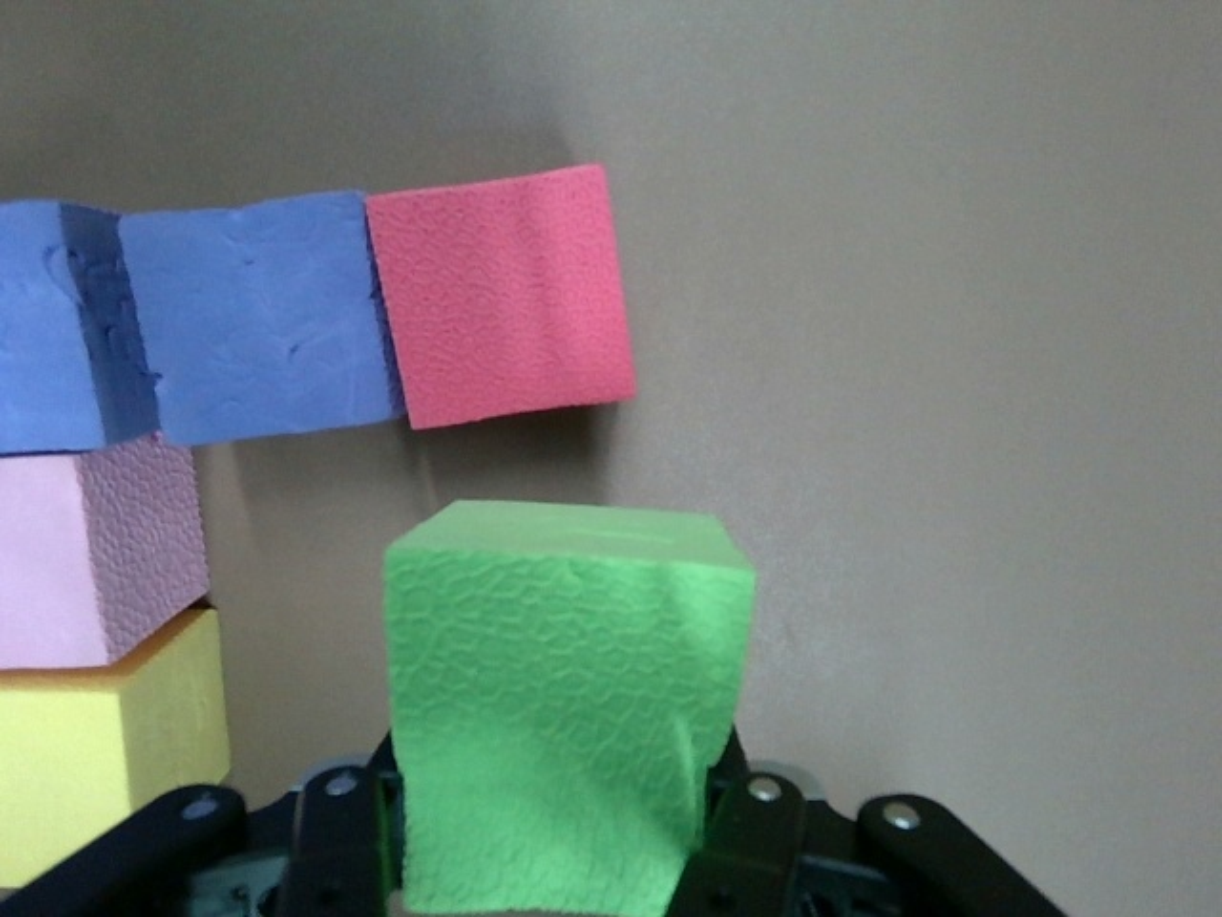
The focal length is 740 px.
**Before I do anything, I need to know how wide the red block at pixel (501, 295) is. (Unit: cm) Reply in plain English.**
To grasp the red block at pixel (501, 295), the gripper must open about 6.0 cm.

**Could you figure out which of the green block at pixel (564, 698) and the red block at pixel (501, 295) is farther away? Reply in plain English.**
Looking at the green block at pixel (564, 698) and the red block at pixel (501, 295), the one further back is the red block.

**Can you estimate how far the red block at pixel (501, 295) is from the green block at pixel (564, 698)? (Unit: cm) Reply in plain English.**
The green block at pixel (564, 698) and the red block at pixel (501, 295) are 10.7 cm apart.

